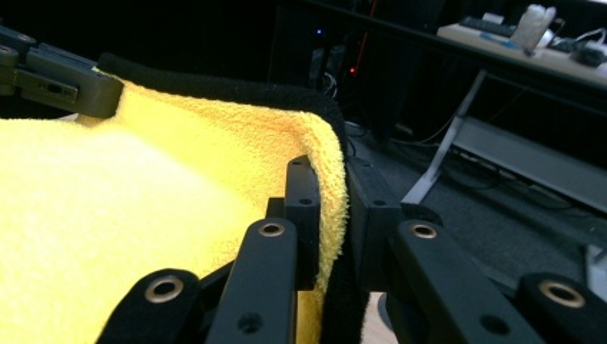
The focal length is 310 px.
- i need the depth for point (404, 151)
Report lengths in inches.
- 71.9 in
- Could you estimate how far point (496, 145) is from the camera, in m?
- 1.371 m
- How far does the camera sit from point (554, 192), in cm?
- 165.2 cm
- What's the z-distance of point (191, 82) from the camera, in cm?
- 13.9 cm
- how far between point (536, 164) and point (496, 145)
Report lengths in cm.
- 16.9 cm
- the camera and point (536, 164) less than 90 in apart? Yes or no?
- yes
